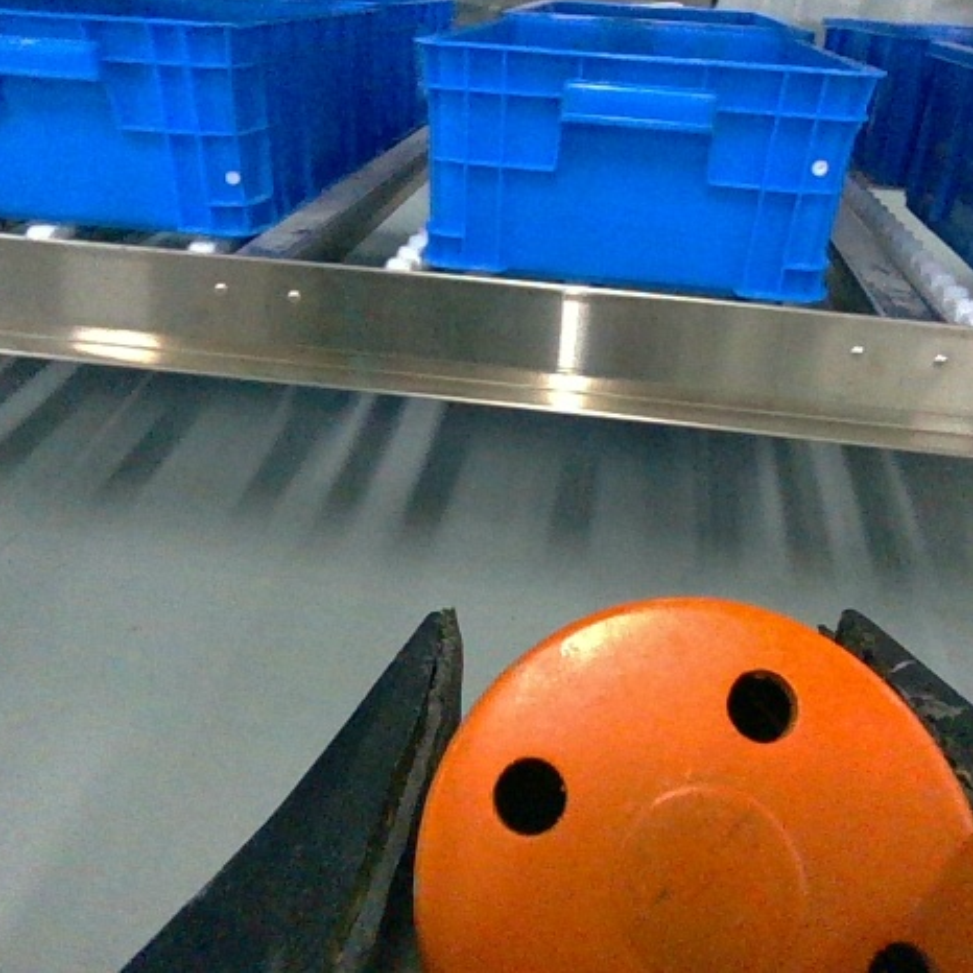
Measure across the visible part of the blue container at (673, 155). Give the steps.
True size ≈ 30.3 cm
Opposite edges: (432, 132), (844, 172)
Size in pixels = √((844 - 432)² + (172 - 132)²) = 414 px
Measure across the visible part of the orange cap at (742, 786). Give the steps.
True size ≈ 4.4 cm
Opposite edges: (433, 786), (959, 786)
Size in pixels = 959 - 433 = 526 px
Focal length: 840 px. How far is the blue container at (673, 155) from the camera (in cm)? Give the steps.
Depth = focal length × true size / size in pixels = 840 × 30.3 / 414 = 61.5 cm
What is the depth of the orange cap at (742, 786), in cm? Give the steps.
Depth = focal length × true size / size in pixels = 840 × 4.4 / 526 = 7.0 cm
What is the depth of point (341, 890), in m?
0.061
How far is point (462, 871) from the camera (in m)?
0.066
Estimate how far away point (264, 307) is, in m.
0.625
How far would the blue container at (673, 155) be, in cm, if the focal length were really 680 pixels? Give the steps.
Depth = focal length × true size / size in pixels = 680 × 30.3 / 414 = 49.8 cm
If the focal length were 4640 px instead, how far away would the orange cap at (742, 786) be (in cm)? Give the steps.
Depth = focal length × true size / size in pixels = 4640 × 4.4 / 526 = 38.8 cm
